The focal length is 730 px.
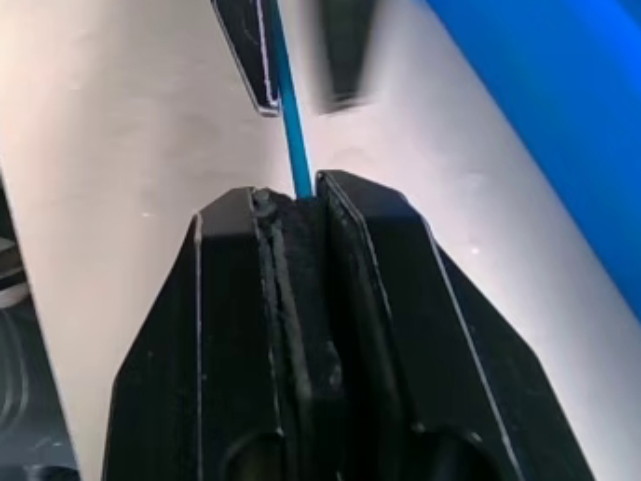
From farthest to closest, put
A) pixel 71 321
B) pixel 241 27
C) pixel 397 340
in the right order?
pixel 71 321
pixel 241 27
pixel 397 340

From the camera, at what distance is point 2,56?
0.279 meters

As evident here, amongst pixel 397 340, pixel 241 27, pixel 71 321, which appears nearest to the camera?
pixel 397 340

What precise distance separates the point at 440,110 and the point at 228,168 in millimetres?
75

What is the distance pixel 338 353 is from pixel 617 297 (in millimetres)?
174

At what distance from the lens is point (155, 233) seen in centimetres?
24.1

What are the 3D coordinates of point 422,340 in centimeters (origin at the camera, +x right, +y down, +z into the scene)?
(0.8, 0.8, 6.4)

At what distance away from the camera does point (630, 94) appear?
16.5cm

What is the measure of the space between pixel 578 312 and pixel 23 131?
0.655 feet

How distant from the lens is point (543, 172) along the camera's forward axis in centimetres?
23.9

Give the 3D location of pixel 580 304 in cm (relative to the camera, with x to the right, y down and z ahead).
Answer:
(7.4, 1.8, 22.3)

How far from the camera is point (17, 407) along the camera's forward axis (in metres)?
0.406

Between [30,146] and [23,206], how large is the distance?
0.084ft

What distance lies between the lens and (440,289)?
0.226 feet

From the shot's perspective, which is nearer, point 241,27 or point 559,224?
point 241,27

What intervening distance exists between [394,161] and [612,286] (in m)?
0.075

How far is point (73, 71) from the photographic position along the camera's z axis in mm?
272

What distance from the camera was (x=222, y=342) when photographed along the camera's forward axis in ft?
0.206

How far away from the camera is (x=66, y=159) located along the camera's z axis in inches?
10.09

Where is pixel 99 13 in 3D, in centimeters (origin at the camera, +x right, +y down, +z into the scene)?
(-9.0, -9.2, 28.3)

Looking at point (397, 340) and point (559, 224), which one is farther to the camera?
point (559, 224)
